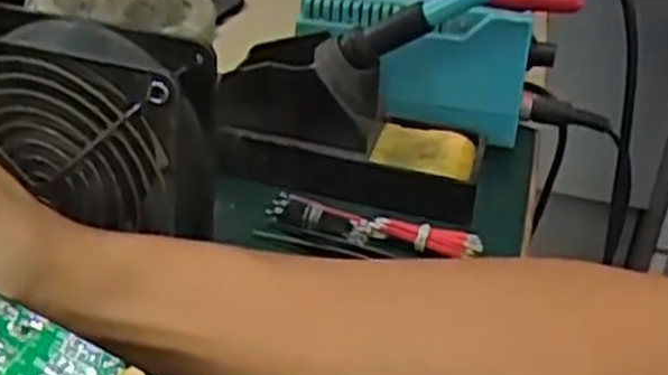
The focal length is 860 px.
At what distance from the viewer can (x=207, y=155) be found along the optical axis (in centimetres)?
35.1

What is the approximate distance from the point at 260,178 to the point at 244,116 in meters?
0.036

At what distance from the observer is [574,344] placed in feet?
1.002

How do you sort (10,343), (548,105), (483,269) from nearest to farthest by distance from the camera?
(10,343)
(483,269)
(548,105)

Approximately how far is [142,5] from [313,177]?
0.485ft

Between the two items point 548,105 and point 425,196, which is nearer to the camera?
point 425,196

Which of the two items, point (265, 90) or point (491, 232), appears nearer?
point (265, 90)

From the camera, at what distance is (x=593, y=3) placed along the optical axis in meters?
0.521

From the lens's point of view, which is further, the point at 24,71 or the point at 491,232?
the point at 491,232

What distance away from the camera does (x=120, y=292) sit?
283mm

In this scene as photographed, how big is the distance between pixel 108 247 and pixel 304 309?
6.9 centimetres

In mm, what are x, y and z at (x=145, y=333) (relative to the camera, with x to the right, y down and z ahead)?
(-64, 49, 289)

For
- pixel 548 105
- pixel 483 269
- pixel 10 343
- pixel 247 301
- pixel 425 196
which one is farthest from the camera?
pixel 548 105

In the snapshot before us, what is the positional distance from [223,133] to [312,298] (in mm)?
210

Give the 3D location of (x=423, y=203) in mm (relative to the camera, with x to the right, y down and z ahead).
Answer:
(48, 8, 473)

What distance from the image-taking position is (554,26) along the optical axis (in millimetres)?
541

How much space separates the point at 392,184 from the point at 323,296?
0.182 m

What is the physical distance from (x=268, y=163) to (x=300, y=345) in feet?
0.667

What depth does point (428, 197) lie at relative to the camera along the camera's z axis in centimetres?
47.0

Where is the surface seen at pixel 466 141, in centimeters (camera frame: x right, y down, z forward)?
(7.9, -2.7, 52.1)

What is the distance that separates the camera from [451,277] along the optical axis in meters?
0.321

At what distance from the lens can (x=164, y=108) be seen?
30.9 centimetres

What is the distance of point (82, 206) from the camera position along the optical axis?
34.0 centimetres
